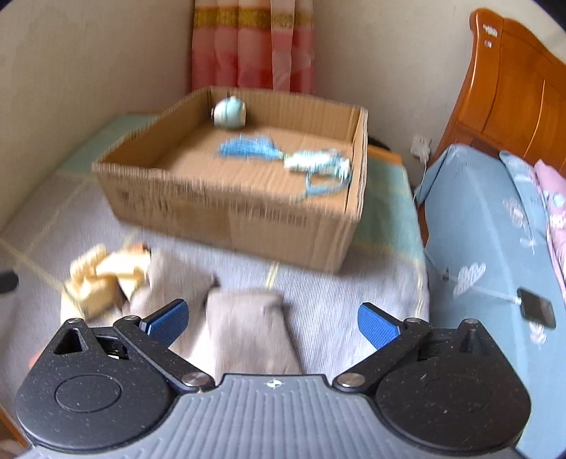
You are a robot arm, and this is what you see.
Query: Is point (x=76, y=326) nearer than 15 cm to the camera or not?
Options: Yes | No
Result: Yes
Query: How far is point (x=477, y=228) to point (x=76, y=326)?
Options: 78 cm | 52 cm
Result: 78 cm
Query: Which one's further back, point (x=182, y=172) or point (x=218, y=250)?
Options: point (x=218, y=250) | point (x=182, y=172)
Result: point (x=182, y=172)
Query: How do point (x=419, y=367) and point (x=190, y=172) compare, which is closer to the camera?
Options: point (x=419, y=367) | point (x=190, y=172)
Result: point (x=419, y=367)
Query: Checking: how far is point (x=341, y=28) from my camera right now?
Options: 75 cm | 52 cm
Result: 75 cm
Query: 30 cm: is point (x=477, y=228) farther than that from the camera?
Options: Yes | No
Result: Yes
